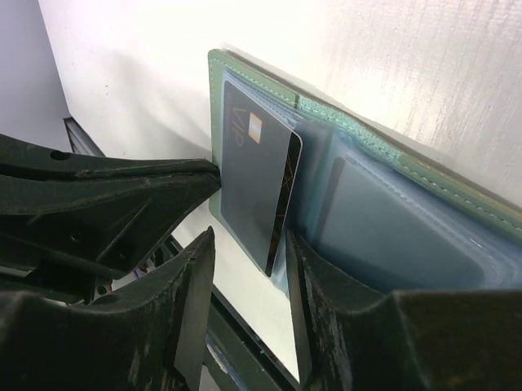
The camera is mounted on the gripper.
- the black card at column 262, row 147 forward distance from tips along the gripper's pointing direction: 1.0 in
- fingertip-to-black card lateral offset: right 0.2 in
